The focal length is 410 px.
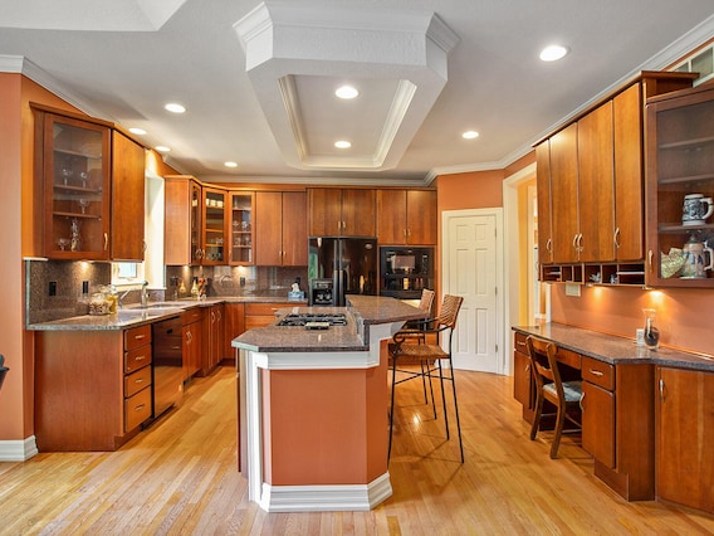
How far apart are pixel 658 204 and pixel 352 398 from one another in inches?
79.4

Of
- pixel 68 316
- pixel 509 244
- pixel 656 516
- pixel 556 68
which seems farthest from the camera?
pixel 509 244

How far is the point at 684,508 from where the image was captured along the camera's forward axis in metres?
2.08

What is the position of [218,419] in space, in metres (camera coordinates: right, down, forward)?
(-1.18, 1.29, 3.56)

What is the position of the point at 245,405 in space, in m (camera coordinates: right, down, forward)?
(-0.63, 0.79, 2.38)

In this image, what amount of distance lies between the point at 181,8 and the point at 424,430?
10.4 feet

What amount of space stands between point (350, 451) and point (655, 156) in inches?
92.1

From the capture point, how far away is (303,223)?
19.1ft

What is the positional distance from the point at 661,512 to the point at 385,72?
9.28ft

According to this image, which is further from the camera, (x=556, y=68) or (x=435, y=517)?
(x=556, y=68)

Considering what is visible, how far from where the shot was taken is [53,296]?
310 cm

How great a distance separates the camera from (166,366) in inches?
143

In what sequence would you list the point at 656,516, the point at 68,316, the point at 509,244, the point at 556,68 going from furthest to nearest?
the point at 509,244 → the point at 68,316 → the point at 556,68 → the point at 656,516

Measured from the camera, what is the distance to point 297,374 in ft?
7.10

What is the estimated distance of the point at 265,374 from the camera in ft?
7.18

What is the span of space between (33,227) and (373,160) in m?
3.32

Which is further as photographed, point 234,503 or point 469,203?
point 469,203

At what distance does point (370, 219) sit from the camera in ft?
18.3

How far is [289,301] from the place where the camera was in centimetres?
549

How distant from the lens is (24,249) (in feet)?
9.24

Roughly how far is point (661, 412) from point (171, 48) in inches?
137

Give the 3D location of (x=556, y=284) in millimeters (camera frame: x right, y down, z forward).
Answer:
(1834, 156, 3701)

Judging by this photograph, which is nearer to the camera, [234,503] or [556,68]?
[234,503]
